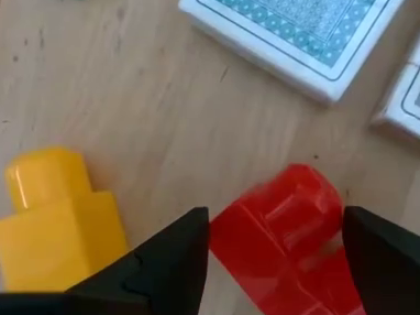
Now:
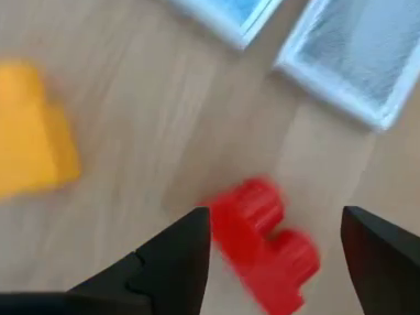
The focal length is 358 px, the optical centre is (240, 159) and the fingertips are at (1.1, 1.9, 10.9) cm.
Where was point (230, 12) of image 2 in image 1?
[311, 56]
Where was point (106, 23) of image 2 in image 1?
[159, 77]
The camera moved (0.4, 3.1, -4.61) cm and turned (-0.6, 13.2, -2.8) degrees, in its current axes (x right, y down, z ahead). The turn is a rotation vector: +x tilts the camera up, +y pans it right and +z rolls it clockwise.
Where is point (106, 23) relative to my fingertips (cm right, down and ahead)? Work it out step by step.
Same point in image 1: (159, 77)
Lens distortion: small
With the camera's turn undone = (159, 77) rotated by (0.6, -13.2, 2.8) degrees = (70, 60)
Disparity in y = 60 - 23 = 37 px
Pixels from centre = 60 - 159 = -99 px
Depth = (focal length * move down - pixels from centre * move ahead) / disparity = (358 * 3.1 - (-99) * (-4.61)) / 37 = (1109.8 - 456.39) / 37 = 653.41 / 37 = 17.7 cm
Right of the camera = (x - centre x) * depth / focal length = (106 - 240) * 17.7 / 358 = -6.6 cm
Down from the camera = (y - centre y) * depth / focal length = (23 - 159) * 17.7 / 358 = -6.7 cm
Offset = (right, down, depth) - fingertips = (-6.6, -6.7, 17.7) - (1.1, 1.9, 10.9) = (-7.7, -8.6, 6.8) cm
Between the fingers? no
